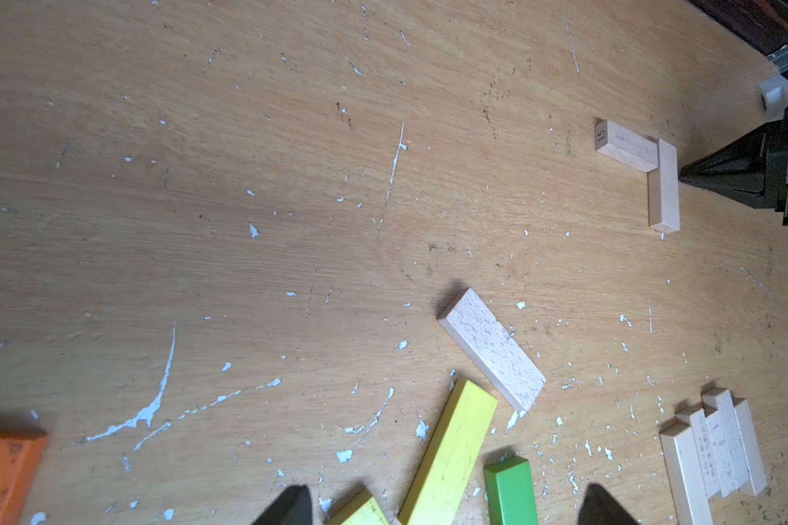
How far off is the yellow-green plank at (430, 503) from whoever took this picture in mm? 216 mm.
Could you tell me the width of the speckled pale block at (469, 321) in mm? 32 mm.
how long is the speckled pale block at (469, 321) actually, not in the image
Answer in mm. 91 mm.
